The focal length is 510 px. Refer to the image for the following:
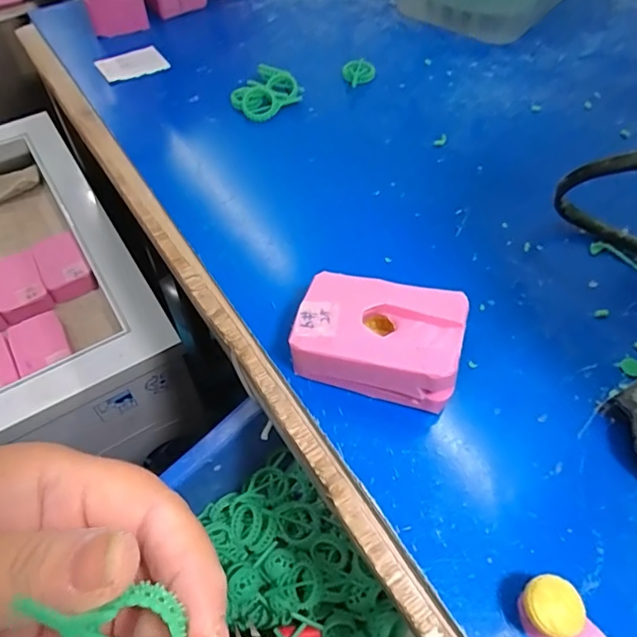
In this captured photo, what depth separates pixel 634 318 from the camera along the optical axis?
257mm

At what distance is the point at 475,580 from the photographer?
186mm

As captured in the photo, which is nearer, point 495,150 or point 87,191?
point 495,150

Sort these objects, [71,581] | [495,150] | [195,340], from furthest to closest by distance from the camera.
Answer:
[195,340], [495,150], [71,581]

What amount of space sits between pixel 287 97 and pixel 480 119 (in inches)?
5.30

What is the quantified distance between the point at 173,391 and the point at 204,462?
0.209 meters

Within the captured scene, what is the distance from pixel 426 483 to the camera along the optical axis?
206mm

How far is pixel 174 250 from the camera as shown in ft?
0.926

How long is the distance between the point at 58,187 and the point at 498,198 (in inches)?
18.19

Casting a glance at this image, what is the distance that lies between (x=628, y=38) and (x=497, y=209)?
0.254 meters

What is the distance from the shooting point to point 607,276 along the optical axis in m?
0.273

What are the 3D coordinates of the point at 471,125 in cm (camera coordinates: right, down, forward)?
(10.4, -13.2, 35.2)

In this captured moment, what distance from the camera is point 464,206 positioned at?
0.303 meters

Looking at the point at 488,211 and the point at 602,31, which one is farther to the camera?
the point at 602,31

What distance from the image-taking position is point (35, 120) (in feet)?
1.977

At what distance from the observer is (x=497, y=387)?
0.763 feet

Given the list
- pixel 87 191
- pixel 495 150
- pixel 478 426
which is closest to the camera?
pixel 478 426

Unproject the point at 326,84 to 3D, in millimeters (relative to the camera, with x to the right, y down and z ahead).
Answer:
(6, -176, 383)

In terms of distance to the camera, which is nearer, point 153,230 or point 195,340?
point 153,230

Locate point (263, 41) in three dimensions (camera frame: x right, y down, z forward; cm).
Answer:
(-4.5, -22.6, 41.5)

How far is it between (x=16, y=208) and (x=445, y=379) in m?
0.577

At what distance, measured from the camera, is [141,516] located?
0.416 ft
